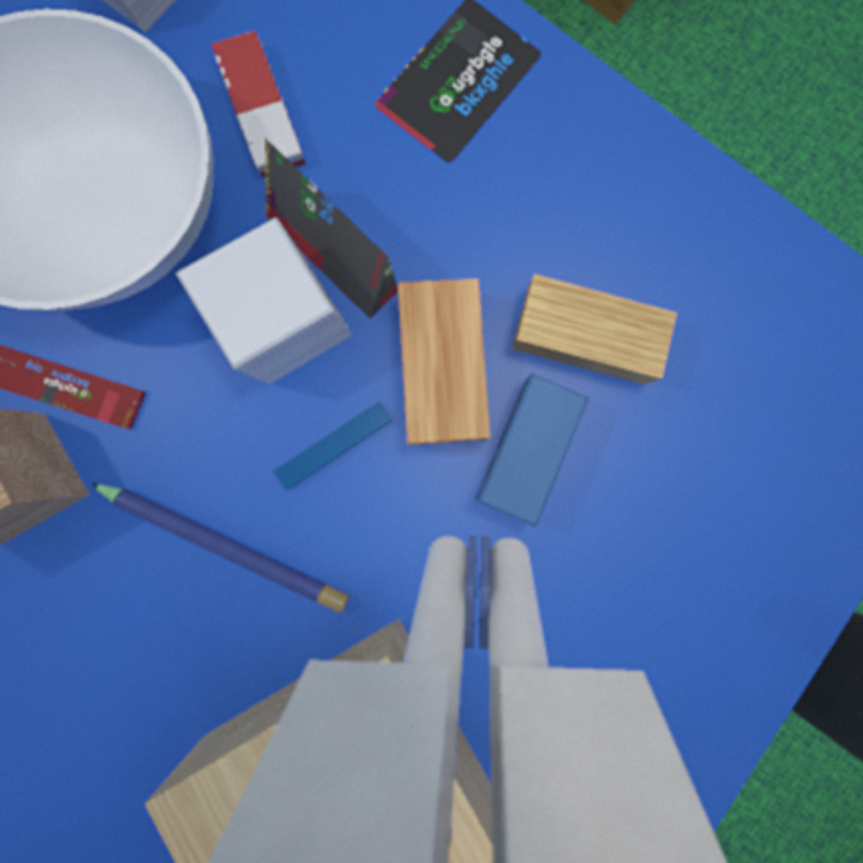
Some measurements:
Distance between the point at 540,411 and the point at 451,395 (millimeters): 44
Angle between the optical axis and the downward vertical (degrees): 3
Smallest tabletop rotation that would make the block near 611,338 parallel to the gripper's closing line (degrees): 13
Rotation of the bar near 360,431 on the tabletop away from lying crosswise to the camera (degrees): 34
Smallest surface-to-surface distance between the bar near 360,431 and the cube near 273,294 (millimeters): 38
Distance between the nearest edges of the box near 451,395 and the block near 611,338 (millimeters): 17
